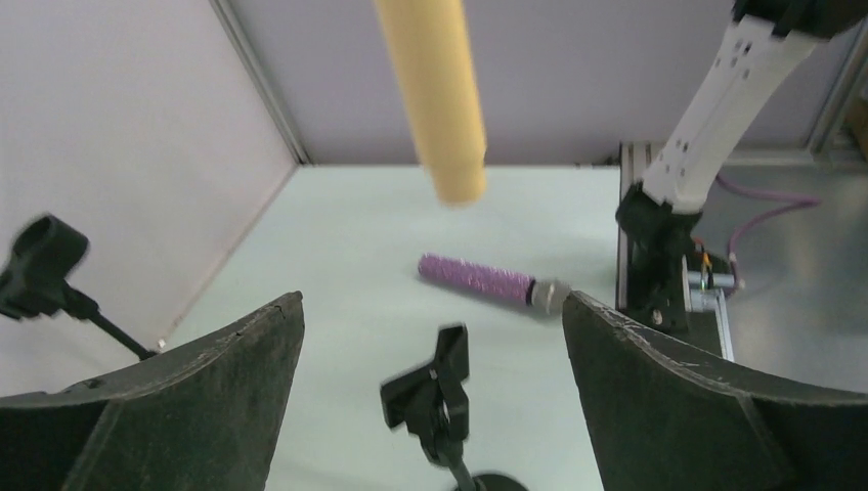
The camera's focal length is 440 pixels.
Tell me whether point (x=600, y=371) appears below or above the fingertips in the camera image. Below.
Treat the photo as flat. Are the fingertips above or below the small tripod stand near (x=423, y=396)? Above.
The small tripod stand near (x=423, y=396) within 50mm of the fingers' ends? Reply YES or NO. NO.
